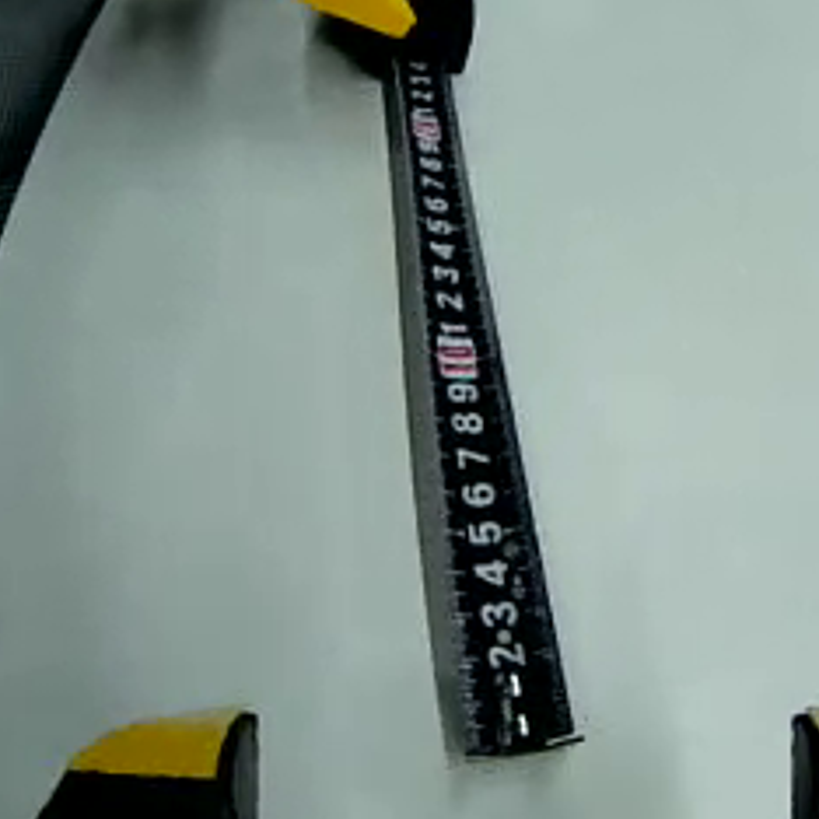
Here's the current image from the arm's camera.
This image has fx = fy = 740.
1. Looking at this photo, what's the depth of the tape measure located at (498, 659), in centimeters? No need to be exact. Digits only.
15
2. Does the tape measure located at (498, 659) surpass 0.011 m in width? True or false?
true
